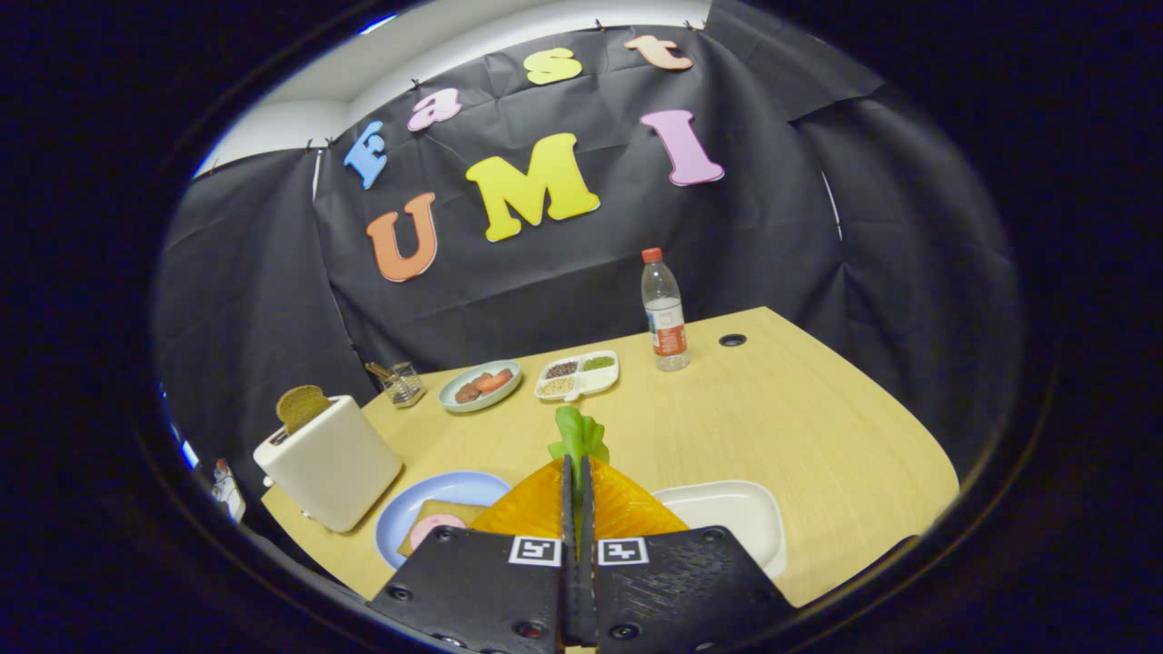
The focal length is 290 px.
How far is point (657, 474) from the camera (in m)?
0.276
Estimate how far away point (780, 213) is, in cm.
67.7
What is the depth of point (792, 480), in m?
0.194
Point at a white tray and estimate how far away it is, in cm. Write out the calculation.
Position in the image: (591, 380)
Opposite edges: (534, 387), (619, 367)
Apparent size = √((619 - 534)² + (387 - 367)²) = 87 px
True size ≈ 17.1 cm
Depth = focal length × true size / apparent size = 290 × 17.1 / 87 = 57.0 cm
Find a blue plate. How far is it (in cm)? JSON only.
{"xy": [466, 487], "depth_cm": 29.4}
